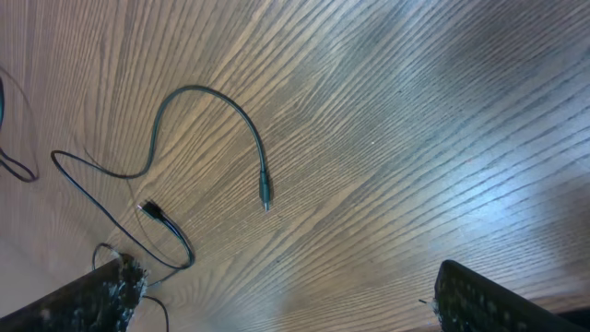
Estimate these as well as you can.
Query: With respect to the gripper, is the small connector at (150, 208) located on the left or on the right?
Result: Left.
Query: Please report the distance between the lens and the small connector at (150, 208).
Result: 445 mm.
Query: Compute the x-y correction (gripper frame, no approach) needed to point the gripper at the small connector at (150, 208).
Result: Left: 214 mm, down: 173 mm.
